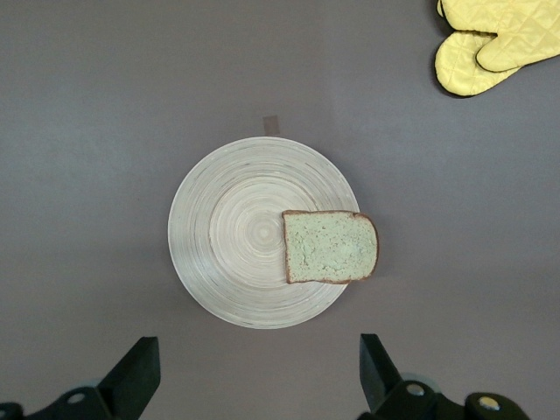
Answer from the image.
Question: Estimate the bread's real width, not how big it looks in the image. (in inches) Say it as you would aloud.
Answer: five inches

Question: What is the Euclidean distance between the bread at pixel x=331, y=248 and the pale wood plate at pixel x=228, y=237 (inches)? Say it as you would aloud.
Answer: seven inches

